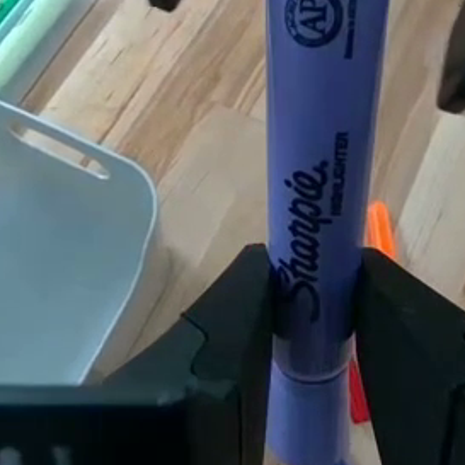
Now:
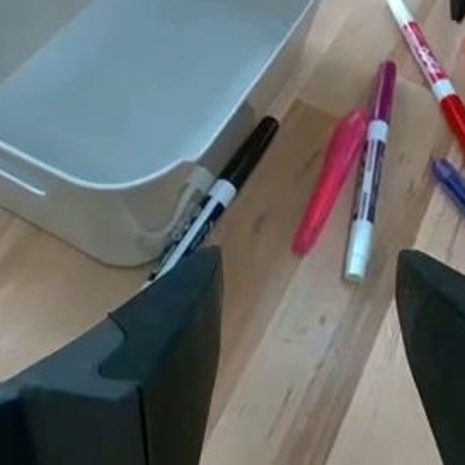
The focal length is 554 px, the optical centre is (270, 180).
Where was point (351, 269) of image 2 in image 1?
out of view
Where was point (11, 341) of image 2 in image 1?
out of view
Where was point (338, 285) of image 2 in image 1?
out of view
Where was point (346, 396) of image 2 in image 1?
out of view
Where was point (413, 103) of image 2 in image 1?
hidden
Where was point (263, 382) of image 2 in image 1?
out of view
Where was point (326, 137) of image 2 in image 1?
hidden
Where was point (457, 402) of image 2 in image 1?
on the gripper
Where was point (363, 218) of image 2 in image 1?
out of view
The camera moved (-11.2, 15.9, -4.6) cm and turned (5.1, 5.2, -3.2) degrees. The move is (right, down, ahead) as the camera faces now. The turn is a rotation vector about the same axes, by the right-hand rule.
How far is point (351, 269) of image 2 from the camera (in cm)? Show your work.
In image 1: out of view, so can't triangulate
Depth by eye ≈ 26.4 cm
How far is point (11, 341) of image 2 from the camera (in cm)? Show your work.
In image 1: out of view, so can't triangulate
Depth by eye ≈ 23.4 cm
